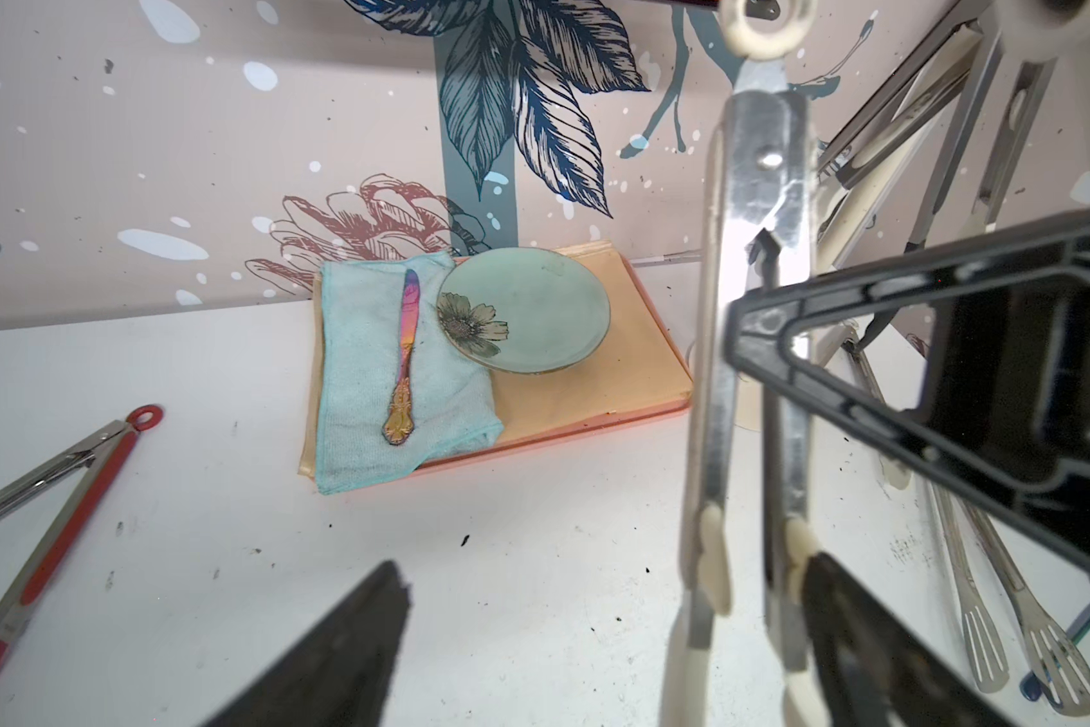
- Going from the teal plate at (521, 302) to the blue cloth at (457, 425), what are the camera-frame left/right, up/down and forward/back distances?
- 2.8 cm to the left / 10.9 cm down / 15.3 cm back.
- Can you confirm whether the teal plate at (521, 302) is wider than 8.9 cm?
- Yes.
